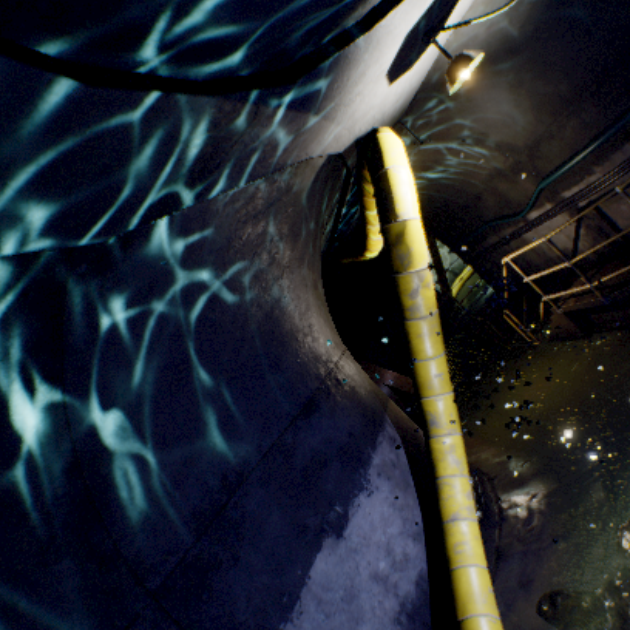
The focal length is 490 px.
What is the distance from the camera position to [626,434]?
565 centimetres

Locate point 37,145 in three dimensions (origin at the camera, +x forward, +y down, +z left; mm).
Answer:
(1911, -572, 951)

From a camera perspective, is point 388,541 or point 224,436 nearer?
point 224,436

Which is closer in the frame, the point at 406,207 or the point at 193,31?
the point at 193,31

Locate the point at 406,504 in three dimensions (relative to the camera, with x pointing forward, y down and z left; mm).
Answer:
(5063, 2049, -1001)

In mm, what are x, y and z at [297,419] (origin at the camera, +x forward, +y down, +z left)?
(4895, 1057, 162)

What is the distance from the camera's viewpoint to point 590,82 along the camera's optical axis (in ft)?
21.1

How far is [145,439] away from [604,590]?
4095 millimetres

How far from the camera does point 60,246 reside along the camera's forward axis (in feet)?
8.15

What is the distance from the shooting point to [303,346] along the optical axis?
541 cm

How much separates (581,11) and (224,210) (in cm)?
498

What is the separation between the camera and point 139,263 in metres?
3.34

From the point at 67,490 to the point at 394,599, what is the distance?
305 centimetres

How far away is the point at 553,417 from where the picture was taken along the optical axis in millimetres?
7436

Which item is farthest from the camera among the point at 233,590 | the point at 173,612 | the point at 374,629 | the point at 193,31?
the point at 374,629

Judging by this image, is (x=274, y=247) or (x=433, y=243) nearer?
(x=274, y=247)

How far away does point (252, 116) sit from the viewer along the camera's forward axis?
3113 millimetres

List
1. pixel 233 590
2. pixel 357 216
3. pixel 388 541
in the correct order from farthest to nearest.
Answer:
pixel 357 216 > pixel 388 541 > pixel 233 590

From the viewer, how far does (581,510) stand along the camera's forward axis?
5.04 m

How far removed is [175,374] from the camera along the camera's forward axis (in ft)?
12.7

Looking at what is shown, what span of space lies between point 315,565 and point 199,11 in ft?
12.8

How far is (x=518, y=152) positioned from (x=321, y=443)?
600cm

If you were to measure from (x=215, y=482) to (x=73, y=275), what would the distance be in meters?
1.98
